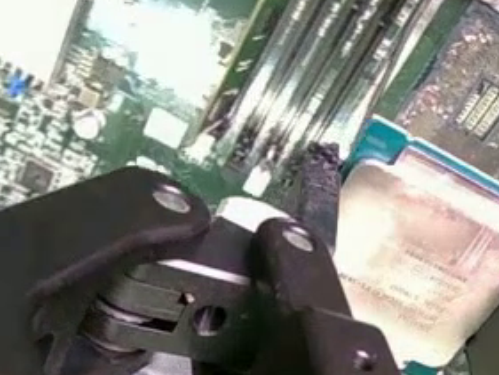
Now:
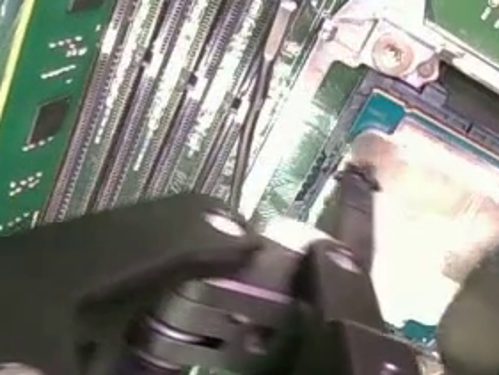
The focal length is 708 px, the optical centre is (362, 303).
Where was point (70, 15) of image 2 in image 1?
out of view
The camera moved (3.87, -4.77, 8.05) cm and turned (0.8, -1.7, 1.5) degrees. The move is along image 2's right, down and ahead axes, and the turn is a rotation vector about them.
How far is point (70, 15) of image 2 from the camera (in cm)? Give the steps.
Same point in image 1: out of view, so can't triangulate
Estimated depth ≈ 12.8 cm
